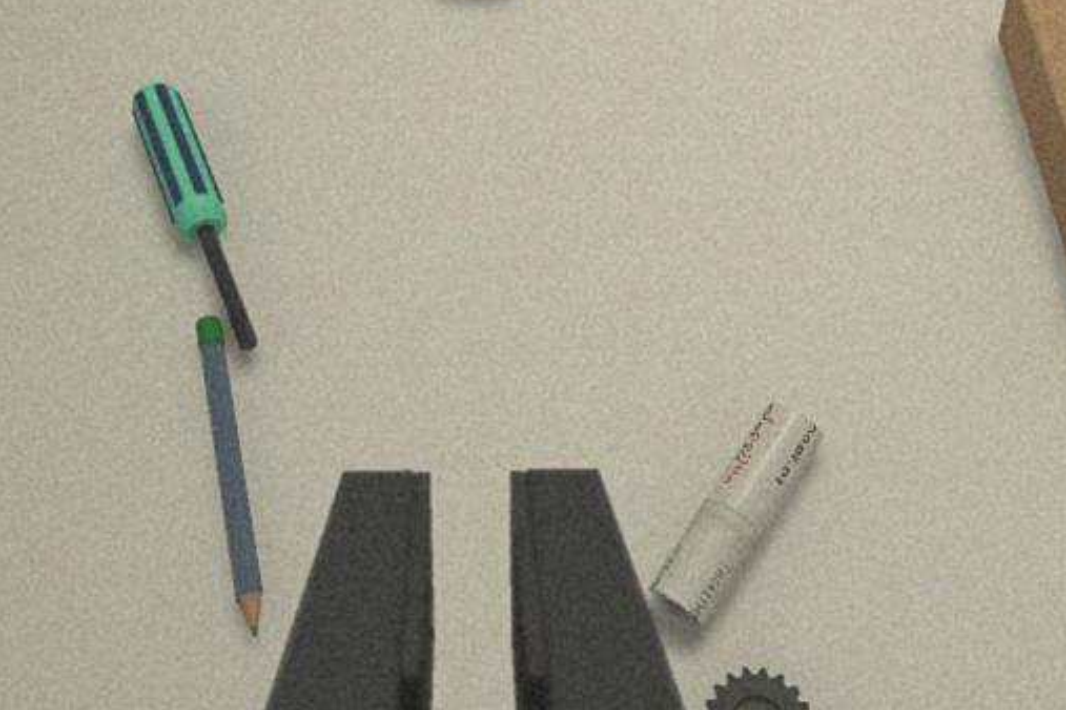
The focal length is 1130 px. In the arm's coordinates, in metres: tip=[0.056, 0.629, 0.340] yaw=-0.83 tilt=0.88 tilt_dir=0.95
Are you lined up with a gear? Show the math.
Gear: at (762, 692)
Where the gripper would land if lowered vertically: below the image
Gap right in the image ≈ 0.019 m
Gap up in the image ≈ 0.027 m
Image right, in the arm's axes = (cos(yaw), sin(yaw)) = (cos(-0.83), sin(-0.83)) = (0.675, -0.738)
Image up, in the arm's axes = (-sin(yaw), cos(yaw)) = (0.738, 0.675)
Move = gap right * image right + gap up * image up = 0.019 * (0.675, -0.738) + 0.027 * (0.738, 0.675) = (0.033, 0.004) m
Target = tip + move = (0.056, 0.629) + (0.033, 0.004) = (0.089, 0.633) m
Distance to move = sqrt(0.033^2 + 0.004^2) = 0.033 m
Lined up (within 0.02 m)? 0.033 >= 0.02, so no
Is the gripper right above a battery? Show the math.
Battery: at (736, 513)
Where the gripper would land if lowered vertically: below the image
Gap right in the image ≈ 0.019 m
Gap up in the image ≈ 0.072 m
Image right, in the arm's axes = (cos(yaw), sin(yaw)) = (cos(-0.83), sin(-0.83)) = (0.675, -0.738)
Image up, in the arm's axes = (-sin(yaw), cos(yaw)) = (0.738, 0.675)
Move = gap right * image right + gap up * image up = 0.019 * (0.675, -0.738) + 0.072 * (0.738, 0.675) = (0.066, 0.035) m
Target = tip + move = (0.056, 0.629) + (0.066, 0.035) = (0.122, 0.664) m
Distance to move = sqrt(0.066^2 + 0.035^2) = 0.075 m
Lined up (within 0.02 m)? 0.075 >= 0.02, so no
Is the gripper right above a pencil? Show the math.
Pencil: at (230, 471)
Where the gripper would land if lowered vertically: below the image
Gap right in the image ≈ -0.140 m
Gap up in the image ≈ 0.103 m
Image right, in the arm's axes = (cos(yaw), sin(yaw)) = (cos(-0.83), sin(-0.83)) = (0.675, -0.738)
Image up, in the arm's axes = (-sin(yaw), cos(yaw)) = (0.738, 0.675)
Move = gap right * image right + gap up * image up = -0.140 * (0.675, -0.738) + 0.103 * (0.738, 0.675) = (-0.018, 0.173) m
Target = tip + move = (0.056, 0.629) + (-0.018, 0.173) = (0.038, 0.802) m
Distance to move = sqrt((-0.018)^2 + 0.173^2) = 0.174 m
Lined up (within 0.02 m)? 0.174 >= 0.02, so no
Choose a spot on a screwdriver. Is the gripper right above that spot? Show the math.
Screwdriver: at (190, 190)
Where the gripper would land if lowered vertically: below the image
Gap right in the image ≈ -0.164 m
Gap up in the image ≈ 0.212 m
Image right, in the arm's axes = (cos(yaw), sin(yaw)) = (cos(-0.83), sin(-0.83)) = (0.675, -0.738)
Image up, in the arm's axes = (-sin(yaw), cos(yaw)) = (0.738, 0.675)
Move = gap right * image right + gap up * image up = -0.164 * (0.675, -0.738) + 0.212 * (0.738, 0.675) = (0.046, 0.264) m
Target = tip + move = (0.056, 0.629) + (0.046, 0.264) = (0.102, 0.893) m
Distance to move = sqrt(0.046^2 + 0.264^2) = 0.268 m
Lined up (within 0.02 m)? 0.268 >= 0.02, so no
